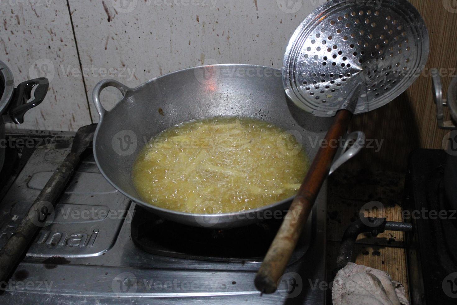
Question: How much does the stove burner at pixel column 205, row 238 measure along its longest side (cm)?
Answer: 23.0

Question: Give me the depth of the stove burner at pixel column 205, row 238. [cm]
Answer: 79.8

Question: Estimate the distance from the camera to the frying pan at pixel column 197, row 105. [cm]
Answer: 95.2

